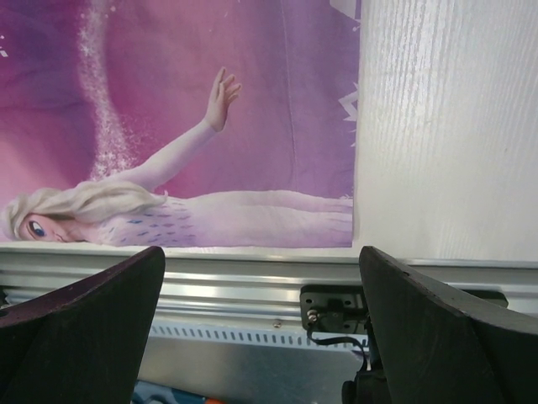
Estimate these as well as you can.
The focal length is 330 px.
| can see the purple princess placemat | YES |
